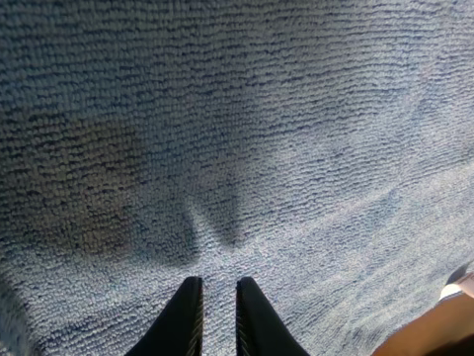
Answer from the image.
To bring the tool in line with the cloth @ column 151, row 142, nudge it left.
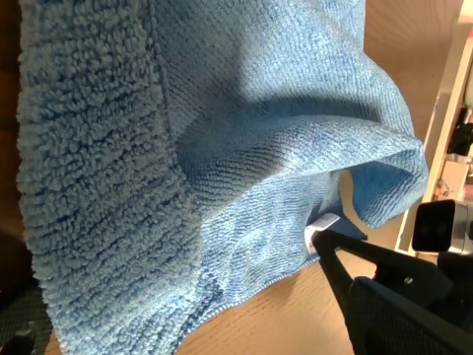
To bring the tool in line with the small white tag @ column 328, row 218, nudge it right.
